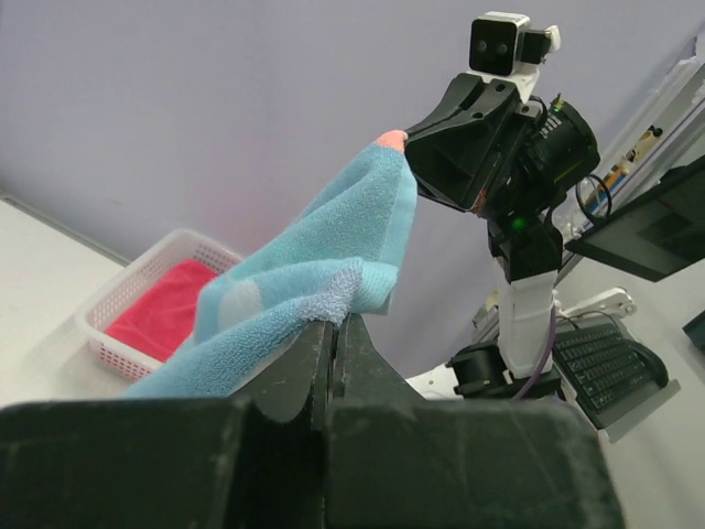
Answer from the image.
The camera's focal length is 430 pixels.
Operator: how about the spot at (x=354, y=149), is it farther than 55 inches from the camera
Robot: no
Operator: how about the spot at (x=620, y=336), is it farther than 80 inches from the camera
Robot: no
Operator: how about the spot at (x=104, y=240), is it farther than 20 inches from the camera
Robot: yes
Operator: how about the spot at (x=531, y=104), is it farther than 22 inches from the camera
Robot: no
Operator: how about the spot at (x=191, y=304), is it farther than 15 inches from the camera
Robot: yes
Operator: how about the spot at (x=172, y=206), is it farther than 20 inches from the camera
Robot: yes
